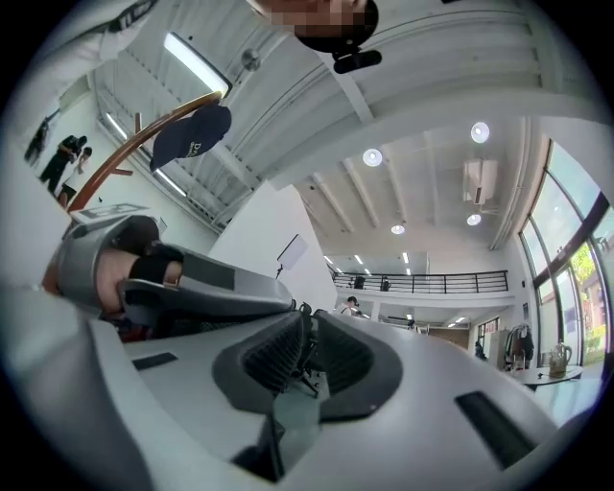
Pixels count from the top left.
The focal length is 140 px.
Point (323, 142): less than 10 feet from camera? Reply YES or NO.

YES

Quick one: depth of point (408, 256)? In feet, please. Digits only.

18.9

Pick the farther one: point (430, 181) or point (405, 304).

point (405, 304)

